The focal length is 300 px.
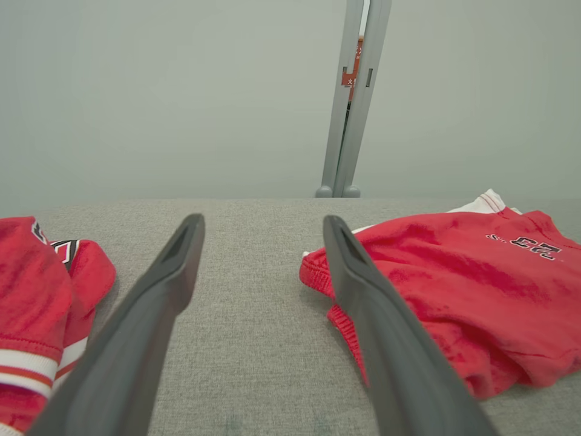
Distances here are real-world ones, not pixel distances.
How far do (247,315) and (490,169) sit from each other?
2.463 feet

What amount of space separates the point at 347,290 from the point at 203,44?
0.572m

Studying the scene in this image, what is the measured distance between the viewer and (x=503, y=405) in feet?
0.621

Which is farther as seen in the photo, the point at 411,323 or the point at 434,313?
the point at 434,313

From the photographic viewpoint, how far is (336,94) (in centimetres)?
60.2

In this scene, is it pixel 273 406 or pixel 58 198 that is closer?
pixel 273 406

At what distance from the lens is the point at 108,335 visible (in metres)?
0.058

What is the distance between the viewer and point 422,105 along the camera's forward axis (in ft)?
2.099

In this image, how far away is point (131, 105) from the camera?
1.797 ft

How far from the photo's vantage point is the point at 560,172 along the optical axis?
0.780 m

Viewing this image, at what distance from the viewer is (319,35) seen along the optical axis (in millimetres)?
538

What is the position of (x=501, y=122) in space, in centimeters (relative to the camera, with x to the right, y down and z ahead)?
(45.7, -21.0, 68.5)

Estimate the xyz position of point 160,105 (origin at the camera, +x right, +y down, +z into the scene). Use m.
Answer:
(-0.260, -0.226, 0.557)

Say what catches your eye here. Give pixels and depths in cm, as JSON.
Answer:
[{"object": "plain pale grey-green wall", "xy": [170, 91], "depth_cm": 54.6}]

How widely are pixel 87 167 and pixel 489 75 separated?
2.840ft

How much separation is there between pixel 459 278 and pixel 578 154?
78.6 cm

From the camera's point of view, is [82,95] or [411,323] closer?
[411,323]

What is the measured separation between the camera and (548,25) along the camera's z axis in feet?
1.926
